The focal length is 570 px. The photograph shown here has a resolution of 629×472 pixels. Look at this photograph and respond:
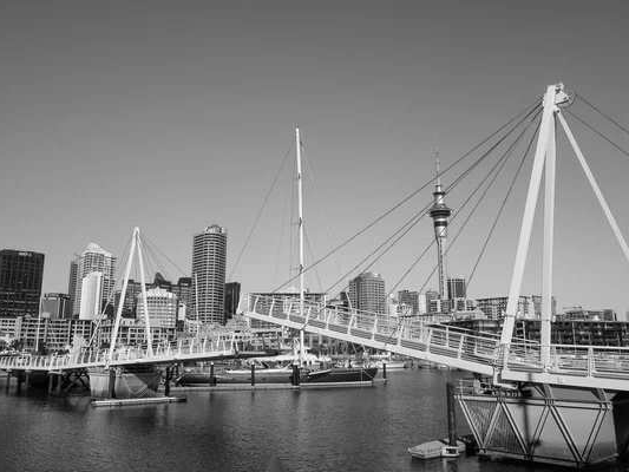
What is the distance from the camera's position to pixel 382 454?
31.4 meters

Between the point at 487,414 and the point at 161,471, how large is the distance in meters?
16.6

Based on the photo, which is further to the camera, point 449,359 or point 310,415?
point 310,415

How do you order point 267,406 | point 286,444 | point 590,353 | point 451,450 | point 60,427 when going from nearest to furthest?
point 590,353 < point 451,450 < point 286,444 < point 60,427 < point 267,406

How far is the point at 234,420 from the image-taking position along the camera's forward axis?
151ft

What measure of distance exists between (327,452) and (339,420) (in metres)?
13.9

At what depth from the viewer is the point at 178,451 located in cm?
3366

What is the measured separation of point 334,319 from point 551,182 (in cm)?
1350

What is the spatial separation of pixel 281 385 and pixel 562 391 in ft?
186

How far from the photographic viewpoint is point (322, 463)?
29.9 m

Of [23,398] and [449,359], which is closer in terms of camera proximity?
[449,359]

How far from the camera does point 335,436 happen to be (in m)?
38.4

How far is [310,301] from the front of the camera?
34.2 meters

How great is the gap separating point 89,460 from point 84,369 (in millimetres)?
43984

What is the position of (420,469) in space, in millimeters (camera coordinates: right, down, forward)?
(5053, 11097, 27123)

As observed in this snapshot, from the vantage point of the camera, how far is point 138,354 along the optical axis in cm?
5713

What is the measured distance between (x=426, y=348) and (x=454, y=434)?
505cm

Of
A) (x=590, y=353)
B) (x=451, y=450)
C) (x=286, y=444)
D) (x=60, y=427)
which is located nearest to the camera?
(x=590, y=353)

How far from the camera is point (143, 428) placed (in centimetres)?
4118

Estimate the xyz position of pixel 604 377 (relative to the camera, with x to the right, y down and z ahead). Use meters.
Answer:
(12.38, 6.02, 24.33)

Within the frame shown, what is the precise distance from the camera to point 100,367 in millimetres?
60207

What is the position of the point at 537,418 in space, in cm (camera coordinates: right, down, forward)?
(1023, 837, 2617)

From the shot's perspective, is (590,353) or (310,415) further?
(310,415)
